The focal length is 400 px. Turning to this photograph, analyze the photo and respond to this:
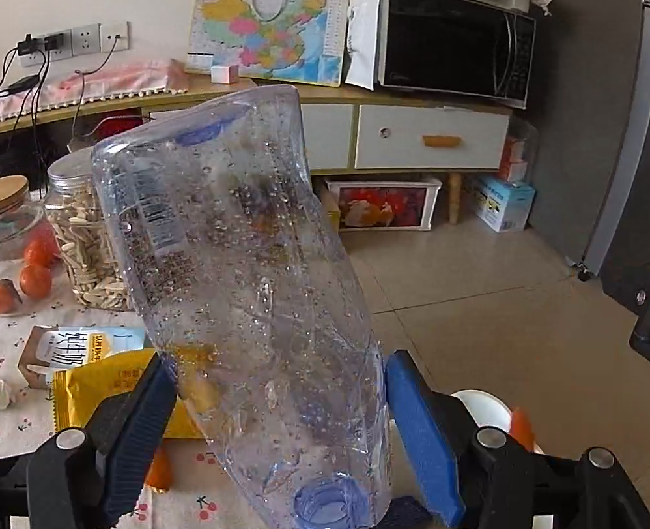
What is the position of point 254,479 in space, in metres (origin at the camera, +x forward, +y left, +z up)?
(0.108, 0.020, -0.065)

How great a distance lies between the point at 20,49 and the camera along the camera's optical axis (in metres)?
0.71

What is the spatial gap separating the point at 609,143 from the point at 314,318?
1.12 meters

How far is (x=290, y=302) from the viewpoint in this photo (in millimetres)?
105

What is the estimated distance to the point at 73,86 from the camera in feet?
2.32

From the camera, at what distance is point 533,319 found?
87.6cm

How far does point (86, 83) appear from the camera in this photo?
719mm

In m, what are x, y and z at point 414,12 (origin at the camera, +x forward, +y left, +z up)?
(0.742, -0.211, 0.548)

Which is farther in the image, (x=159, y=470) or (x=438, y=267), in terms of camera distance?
(x=438, y=267)

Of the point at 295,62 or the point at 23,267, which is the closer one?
the point at 23,267

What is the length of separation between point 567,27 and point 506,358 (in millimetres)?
934

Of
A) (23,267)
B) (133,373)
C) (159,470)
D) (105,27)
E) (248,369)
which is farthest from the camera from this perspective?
(105,27)

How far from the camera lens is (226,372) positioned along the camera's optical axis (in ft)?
0.33

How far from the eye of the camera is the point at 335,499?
0.11 meters

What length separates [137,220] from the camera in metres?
0.09

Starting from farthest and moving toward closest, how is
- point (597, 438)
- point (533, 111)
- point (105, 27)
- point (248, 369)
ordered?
1. point (533, 111)
2. point (105, 27)
3. point (597, 438)
4. point (248, 369)

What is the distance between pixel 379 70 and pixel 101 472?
90.4 cm

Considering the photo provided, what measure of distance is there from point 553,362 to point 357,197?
65.3cm

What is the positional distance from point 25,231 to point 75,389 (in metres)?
0.20

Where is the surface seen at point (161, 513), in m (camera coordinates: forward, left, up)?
(0.209, 0.102, -0.163)

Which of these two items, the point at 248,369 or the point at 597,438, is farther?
the point at 597,438

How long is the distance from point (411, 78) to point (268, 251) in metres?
0.87

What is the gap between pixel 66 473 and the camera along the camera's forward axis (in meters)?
0.06
